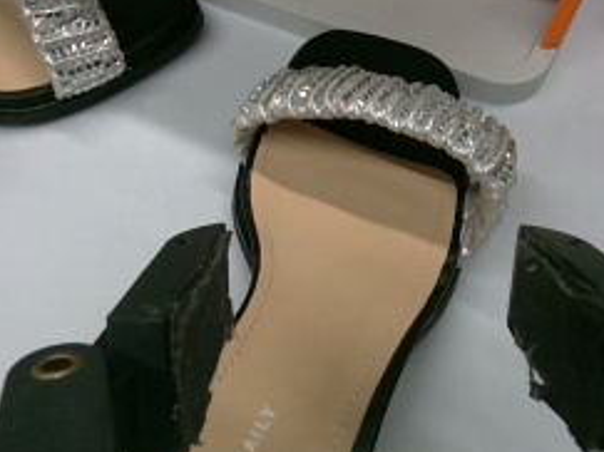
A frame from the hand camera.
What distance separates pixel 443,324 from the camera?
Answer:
Pixel 443,324 has a depth from the camera of 0.180 meters.
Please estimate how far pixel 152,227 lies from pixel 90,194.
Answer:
The distance from pixel 152,227 to pixel 90,194 is 0.031 meters.
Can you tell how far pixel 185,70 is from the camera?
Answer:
Relative to the camera, pixel 185,70 sits at a depth of 0.249 meters.
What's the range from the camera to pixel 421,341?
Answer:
The distance from the camera to pixel 421,341 is 0.177 meters.
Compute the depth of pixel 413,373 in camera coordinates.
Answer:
The camera depth at pixel 413,373 is 0.172 meters.
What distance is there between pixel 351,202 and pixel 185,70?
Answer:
Measured in 3D, the distance from pixel 351,202 to pixel 185,70 is 0.112 meters.
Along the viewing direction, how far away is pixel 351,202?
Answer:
In this image, the depth of pixel 351,202 is roughly 0.188 meters.
